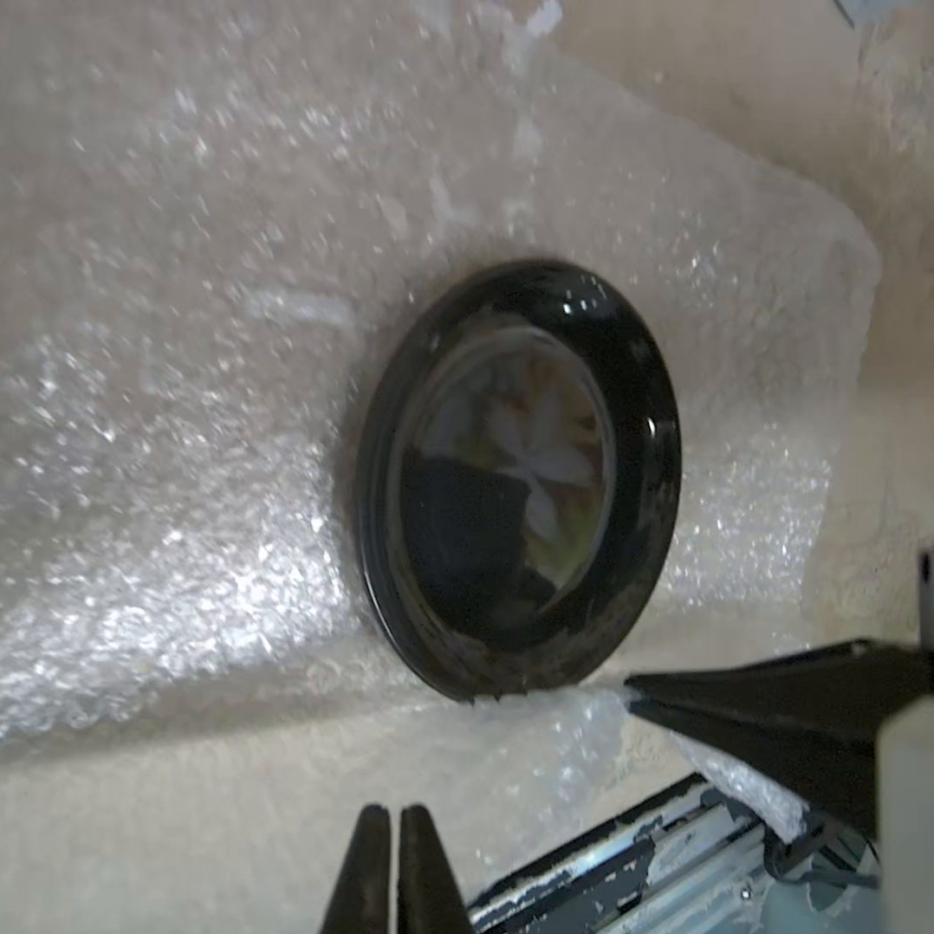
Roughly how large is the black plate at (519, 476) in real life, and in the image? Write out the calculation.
Real span ≈ 14.9 cm
Edge pixels: (488, 267), (544, 690)
Span in pixels = √((544 - 488)² + (690 - 267)²) = 427 px
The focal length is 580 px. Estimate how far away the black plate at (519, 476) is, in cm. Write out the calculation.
Distance = focal length × real span / span in pixels = 580 × 14.9 / 427 = 20.2 cm
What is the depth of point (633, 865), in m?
0.299
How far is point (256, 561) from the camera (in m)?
0.182
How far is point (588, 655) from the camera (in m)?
0.239
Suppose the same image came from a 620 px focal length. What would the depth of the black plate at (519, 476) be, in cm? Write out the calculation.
Distance = focal length × real span / span in pixels = 620 × 14.9 / 427 = 21.6 cm
